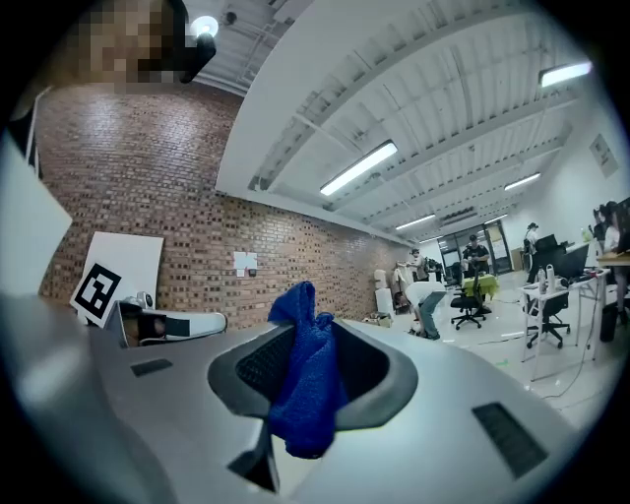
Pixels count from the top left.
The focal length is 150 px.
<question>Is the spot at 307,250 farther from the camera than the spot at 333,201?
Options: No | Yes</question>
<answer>No</answer>
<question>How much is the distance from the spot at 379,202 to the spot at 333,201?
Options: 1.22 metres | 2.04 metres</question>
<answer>1.22 metres</answer>
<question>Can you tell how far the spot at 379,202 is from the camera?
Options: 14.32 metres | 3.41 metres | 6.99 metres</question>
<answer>3.41 metres</answer>
